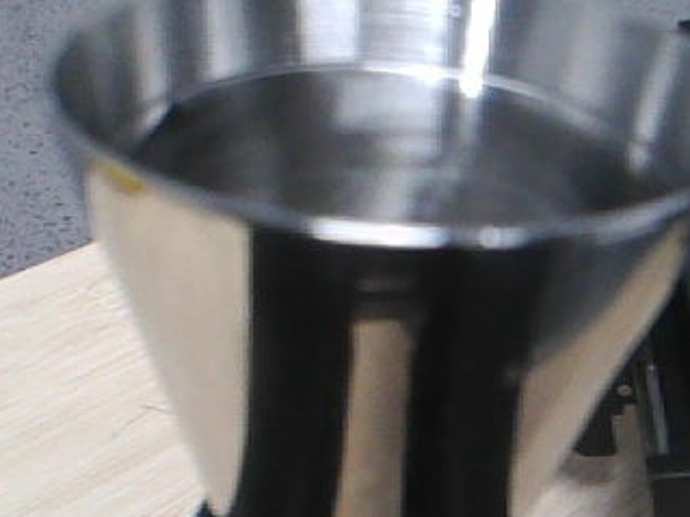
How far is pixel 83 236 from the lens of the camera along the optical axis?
340mm

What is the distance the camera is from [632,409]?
0.848ft

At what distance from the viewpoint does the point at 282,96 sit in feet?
0.32

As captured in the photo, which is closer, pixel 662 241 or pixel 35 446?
pixel 662 241

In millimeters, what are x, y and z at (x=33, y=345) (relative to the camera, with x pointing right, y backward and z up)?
(-79, -273, -22)

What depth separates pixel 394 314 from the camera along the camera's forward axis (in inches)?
2.30

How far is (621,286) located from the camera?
6.1 cm

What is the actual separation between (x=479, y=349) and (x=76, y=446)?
20.2cm

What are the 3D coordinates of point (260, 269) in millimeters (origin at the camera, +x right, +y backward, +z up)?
(-5, -58, -1)

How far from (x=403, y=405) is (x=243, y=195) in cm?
3.6

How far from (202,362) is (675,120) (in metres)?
0.04

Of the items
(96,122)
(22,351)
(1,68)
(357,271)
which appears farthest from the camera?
(1,68)

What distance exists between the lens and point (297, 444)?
2.67 inches

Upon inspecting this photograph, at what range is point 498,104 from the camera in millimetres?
95

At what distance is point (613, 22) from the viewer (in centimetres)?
9.1

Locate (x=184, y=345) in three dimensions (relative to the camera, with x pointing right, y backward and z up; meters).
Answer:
(-0.010, -0.067, -0.005)

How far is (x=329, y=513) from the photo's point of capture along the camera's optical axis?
72 mm

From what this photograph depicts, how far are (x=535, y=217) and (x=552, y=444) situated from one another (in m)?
0.02

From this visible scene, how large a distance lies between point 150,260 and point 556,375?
0.03m

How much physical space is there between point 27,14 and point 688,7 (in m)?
0.30

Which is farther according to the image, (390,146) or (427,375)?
(390,146)

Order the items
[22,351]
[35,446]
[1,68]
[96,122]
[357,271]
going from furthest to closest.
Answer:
[1,68]
[22,351]
[35,446]
[96,122]
[357,271]

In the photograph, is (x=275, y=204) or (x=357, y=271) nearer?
(x=357, y=271)
